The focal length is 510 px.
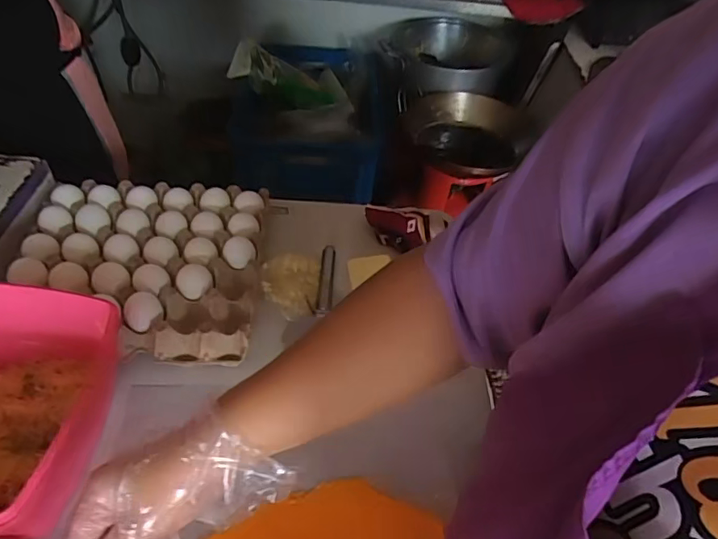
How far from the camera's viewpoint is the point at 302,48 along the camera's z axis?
1.489 meters

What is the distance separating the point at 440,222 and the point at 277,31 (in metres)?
0.958

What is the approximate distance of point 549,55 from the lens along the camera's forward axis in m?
1.201

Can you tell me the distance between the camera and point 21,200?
0.656 metres

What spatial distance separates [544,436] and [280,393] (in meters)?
0.186

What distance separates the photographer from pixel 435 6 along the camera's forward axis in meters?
1.100

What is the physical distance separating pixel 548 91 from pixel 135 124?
1171 millimetres

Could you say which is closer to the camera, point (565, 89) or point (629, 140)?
point (629, 140)

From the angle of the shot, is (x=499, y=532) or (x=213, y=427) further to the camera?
(x=213, y=427)

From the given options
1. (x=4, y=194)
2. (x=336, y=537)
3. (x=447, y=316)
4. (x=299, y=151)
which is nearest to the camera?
(x=447, y=316)

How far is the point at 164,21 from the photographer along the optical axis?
1.293 meters

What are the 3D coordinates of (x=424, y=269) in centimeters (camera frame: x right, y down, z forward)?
(4.6, 0.0, 36.3)

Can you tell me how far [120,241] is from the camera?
634 mm

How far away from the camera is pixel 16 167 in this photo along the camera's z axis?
688mm

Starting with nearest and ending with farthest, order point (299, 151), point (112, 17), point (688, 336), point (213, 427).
1. point (688, 336)
2. point (213, 427)
3. point (299, 151)
4. point (112, 17)

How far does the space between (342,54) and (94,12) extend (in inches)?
26.09

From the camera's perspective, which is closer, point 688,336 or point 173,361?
point 688,336

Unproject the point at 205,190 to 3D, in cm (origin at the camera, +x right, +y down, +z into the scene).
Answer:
(-21.3, -11.0, 71.0)

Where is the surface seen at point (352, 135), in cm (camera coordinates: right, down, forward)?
(-1.5, -30.1, 114.8)

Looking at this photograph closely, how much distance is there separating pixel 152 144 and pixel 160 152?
3.9 cm

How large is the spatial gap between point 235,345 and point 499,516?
415 millimetres

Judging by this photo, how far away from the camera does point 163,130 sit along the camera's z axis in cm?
150.3

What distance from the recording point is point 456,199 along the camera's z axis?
1271mm
